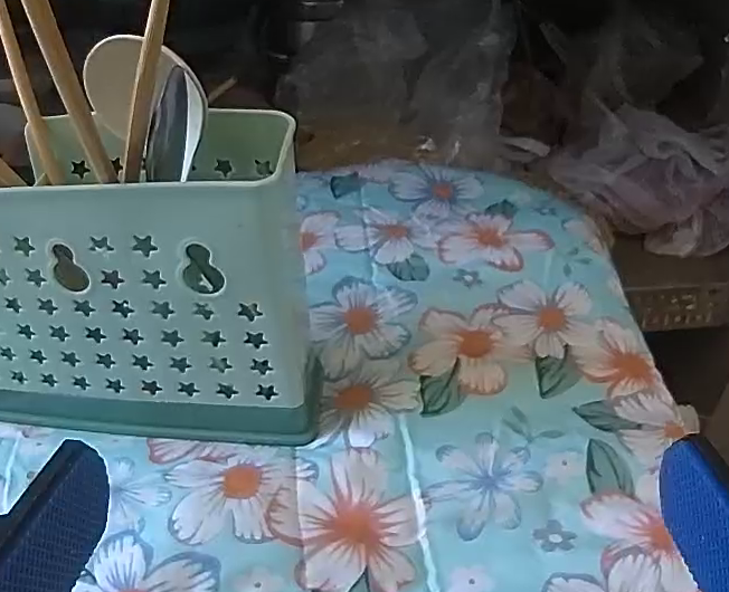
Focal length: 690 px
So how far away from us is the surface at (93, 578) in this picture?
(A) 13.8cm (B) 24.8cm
B
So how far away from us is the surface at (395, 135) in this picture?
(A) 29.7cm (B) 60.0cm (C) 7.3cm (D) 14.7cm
B
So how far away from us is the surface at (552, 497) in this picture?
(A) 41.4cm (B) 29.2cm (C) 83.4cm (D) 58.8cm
B
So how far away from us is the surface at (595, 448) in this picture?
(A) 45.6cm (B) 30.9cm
B
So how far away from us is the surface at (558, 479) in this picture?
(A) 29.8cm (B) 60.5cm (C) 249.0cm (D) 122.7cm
A
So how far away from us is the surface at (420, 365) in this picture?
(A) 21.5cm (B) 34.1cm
B
